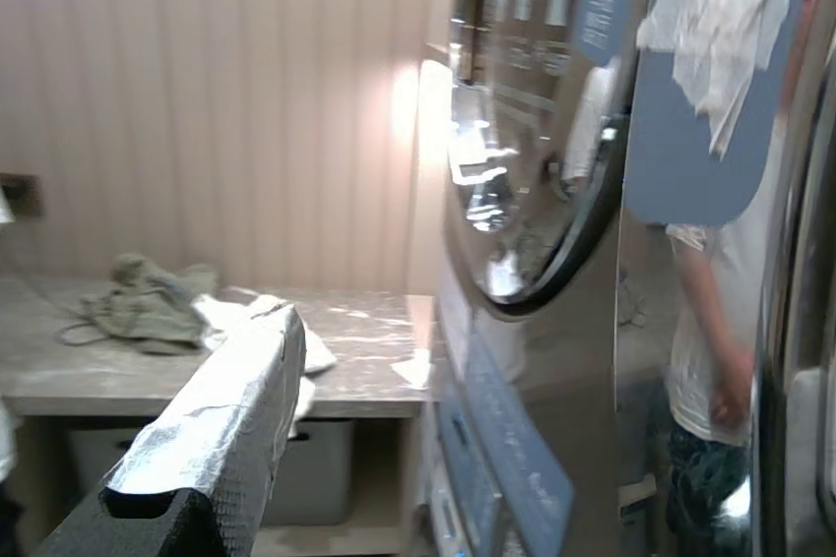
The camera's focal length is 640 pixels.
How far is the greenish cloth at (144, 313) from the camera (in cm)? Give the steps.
True size ~ 17.5 cm
Edge pixels: (139, 350), (153, 263)
Size in the image = sqrt((153 - 139)**2 + (350 - 263)**2) = 88 px
Distance = focal length * true size / size in the image = 640 * 17.5 / 88 = 127.3 cm
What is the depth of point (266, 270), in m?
1.464
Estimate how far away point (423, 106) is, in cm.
135.3
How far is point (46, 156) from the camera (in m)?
1.288
